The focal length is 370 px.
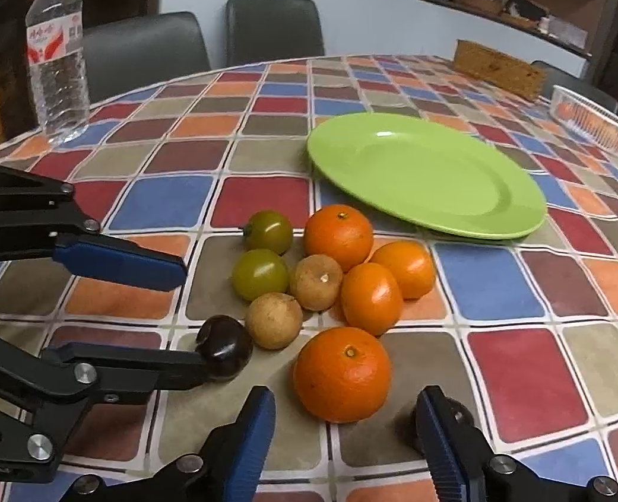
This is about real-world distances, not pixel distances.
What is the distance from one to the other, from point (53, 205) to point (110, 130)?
11.71 inches

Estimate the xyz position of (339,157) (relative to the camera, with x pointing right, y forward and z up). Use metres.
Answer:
(0.025, 0.302, 0.079)

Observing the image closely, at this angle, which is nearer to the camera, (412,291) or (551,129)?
(412,291)

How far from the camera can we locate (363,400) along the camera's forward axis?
0.13 m

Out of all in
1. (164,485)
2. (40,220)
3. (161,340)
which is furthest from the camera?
(161,340)

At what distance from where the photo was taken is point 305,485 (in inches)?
4.78

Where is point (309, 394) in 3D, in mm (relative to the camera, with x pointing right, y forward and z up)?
(0, 134, -55)

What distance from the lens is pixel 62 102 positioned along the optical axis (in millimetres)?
323

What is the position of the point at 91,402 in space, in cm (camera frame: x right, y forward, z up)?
(-6.7, 8.9, -4.3)

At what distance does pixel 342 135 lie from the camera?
33.8 cm

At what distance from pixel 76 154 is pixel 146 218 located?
17.7 centimetres

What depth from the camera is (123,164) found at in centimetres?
30.5

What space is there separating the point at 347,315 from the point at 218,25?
3.820 feet

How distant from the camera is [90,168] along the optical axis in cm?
30.0

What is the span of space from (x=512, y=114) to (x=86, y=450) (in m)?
0.78

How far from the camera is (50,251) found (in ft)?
0.40

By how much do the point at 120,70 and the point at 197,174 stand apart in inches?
28.39

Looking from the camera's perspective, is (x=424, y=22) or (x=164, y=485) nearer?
(x=164, y=485)

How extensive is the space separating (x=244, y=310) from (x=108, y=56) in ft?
2.92

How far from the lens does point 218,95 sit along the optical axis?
0.47m

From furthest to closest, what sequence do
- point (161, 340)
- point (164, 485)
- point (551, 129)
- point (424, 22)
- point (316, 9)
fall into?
point (424, 22) → point (316, 9) → point (551, 129) → point (161, 340) → point (164, 485)

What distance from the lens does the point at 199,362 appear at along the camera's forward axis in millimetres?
125

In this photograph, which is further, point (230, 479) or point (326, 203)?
point (326, 203)
